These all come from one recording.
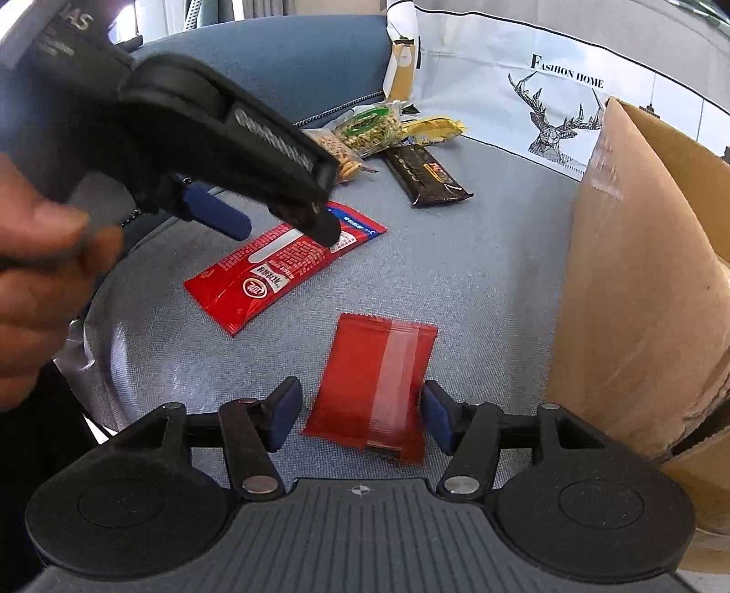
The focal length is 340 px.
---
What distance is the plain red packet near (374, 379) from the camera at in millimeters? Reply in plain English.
Judging by eye, the plain red packet near (374, 379) is 143 millimetres from the camera.
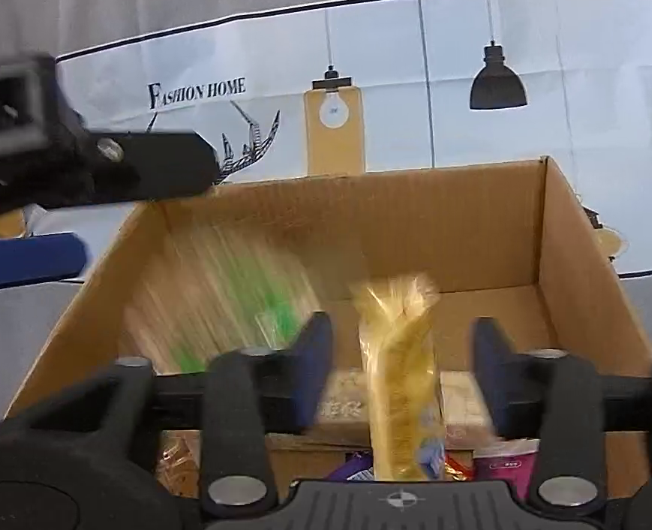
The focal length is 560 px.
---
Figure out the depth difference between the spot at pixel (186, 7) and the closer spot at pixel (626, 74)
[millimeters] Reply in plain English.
Along the depth axis, the spot at pixel (186, 7) lies beyond the spot at pixel (626, 74) by 89 millimetres.
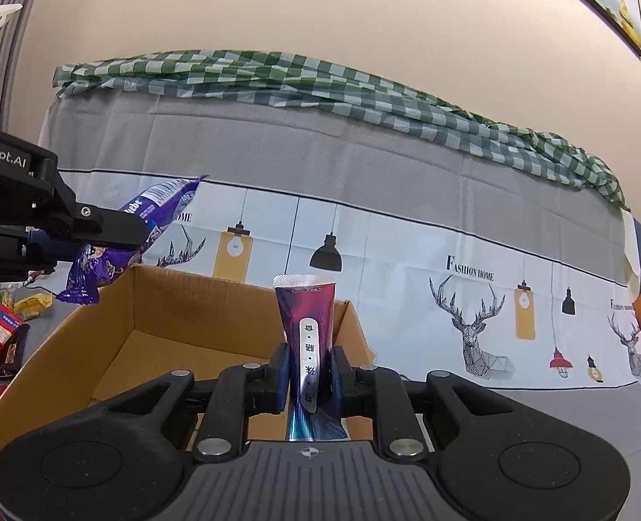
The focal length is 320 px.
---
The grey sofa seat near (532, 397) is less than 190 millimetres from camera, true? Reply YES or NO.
NO.
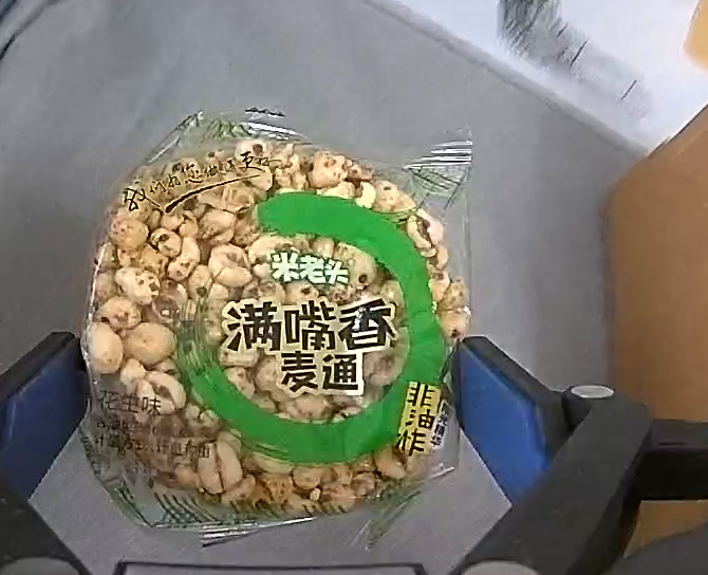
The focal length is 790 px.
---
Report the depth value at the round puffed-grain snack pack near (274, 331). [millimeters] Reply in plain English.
The z-distance from the camera to the round puffed-grain snack pack near (274, 331) is 142 millimetres.
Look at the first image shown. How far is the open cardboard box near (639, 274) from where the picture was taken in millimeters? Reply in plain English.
The distance between the lens and the open cardboard box near (639, 274) is 103 millimetres.
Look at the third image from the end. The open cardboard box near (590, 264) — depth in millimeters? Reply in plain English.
From the lens, the open cardboard box near (590, 264) is about 263 millimetres away.
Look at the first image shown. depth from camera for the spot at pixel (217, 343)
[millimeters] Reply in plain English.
The spot at pixel (217, 343) lies at roughly 183 millimetres from the camera.
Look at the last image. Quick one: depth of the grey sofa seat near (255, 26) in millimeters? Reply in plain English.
The grey sofa seat near (255, 26) is at a depth of 366 millimetres.
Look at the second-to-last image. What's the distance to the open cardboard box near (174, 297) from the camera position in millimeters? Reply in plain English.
Measured from the camera, the open cardboard box near (174, 297) is 368 millimetres away.
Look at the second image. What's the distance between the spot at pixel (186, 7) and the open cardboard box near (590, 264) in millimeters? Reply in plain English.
A straight line from the spot at pixel (186, 7) to the open cardboard box near (590, 264) would be 505 millimetres long.
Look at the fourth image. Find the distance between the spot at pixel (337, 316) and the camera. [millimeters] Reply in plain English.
The distance between the lens and the spot at pixel (337, 316) is 146 millimetres.
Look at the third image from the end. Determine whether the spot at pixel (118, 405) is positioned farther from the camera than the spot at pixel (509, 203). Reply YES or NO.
NO.
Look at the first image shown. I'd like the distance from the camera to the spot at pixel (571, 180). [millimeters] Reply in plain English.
The spot at pixel (571, 180) lies at roughly 347 millimetres from the camera.
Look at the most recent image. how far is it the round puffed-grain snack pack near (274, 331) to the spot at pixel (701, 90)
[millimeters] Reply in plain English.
Straight-line distance, the round puffed-grain snack pack near (274, 331) to the spot at pixel (701, 90): 501 millimetres.
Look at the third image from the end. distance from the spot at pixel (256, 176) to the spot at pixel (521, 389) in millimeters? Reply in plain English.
The spot at pixel (521, 389) lies at a distance from the spot at pixel (256, 176) of about 525 millimetres.
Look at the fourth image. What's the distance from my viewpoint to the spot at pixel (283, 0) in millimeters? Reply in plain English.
Seen from the camera, the spot at pixel (283, 0) lies at a depth of 386 millimetres.
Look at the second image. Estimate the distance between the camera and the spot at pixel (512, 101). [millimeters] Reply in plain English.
The depth of the spot at pixel (512, 101) is 513 millimetres.
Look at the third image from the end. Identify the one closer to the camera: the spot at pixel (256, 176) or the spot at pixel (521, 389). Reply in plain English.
Measured from the camera, the closer of the spot at pixel (256, 176) and the spot at pixel (521, 389) is the spot at pixel (521, 389).
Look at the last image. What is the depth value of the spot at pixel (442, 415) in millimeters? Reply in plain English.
The distance from the camera to the spot at pixel (442, 415) is 151 millimetres.
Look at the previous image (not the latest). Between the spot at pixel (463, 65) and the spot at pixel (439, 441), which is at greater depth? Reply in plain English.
Comparing the spot at pixel (463, 65) with the spot at pixel (439, 441), the object at greater depth is the spot at pixel (463, 65).
